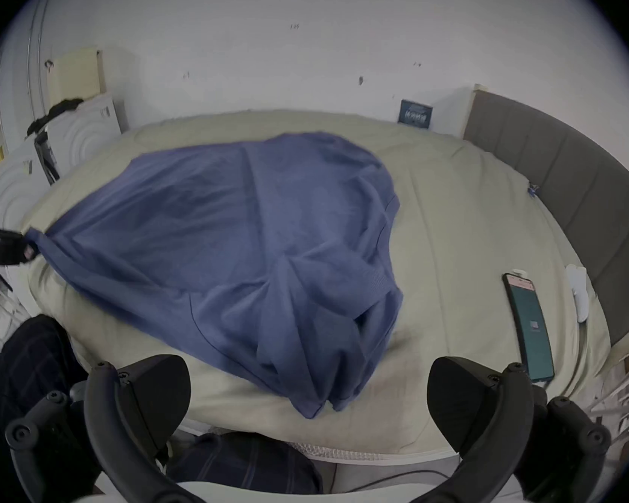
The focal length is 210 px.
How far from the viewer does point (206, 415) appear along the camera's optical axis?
0.406 ft

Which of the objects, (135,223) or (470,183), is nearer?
(135,223)

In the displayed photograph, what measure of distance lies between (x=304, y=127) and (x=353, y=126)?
17.9 cm

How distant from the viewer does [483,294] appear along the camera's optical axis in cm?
21.4

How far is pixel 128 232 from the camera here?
23.9cm

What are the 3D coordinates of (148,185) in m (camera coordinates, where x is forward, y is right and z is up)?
(0.324, -0.325, 0.132)

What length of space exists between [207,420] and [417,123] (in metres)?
1.319

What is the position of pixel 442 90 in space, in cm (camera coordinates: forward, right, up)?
(76.9, 66.6, 83.5)

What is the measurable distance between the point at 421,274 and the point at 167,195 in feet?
1.318

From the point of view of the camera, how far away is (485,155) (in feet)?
1.904

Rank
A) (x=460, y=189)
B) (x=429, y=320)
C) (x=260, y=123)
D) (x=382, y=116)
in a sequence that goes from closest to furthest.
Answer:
(x=429, y=320)
(x=460, y=189)
(x=260, y=123)
(x=382, y=116)

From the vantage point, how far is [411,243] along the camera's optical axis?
0.873ft

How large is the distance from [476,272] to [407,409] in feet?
0.672

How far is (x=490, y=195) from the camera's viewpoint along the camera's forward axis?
387 millimetres

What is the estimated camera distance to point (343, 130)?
595 millimetres

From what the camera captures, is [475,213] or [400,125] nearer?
[475,213]

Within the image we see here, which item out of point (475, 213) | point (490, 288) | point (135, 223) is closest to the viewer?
point (490, 288)

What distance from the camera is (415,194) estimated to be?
1.147 feet

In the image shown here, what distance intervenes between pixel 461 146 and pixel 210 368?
0.959 m

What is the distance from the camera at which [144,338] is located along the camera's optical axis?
0.157 m

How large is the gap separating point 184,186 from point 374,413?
0.410m

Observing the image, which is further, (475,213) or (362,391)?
(475,213)

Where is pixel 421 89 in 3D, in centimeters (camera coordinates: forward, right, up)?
(79.7, 54.7, 82.9)
